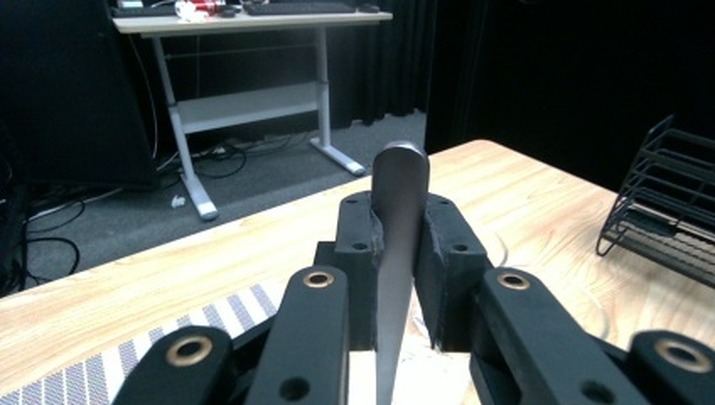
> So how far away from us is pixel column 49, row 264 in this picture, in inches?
~49.2 inches
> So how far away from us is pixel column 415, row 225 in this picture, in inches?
~3.8 inches
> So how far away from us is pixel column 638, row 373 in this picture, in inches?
~2.2 inches
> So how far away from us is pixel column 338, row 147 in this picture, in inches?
~83.3 inches
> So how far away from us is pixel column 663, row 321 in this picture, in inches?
~13.1 inches
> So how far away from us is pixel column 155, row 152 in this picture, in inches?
~68.1 inches
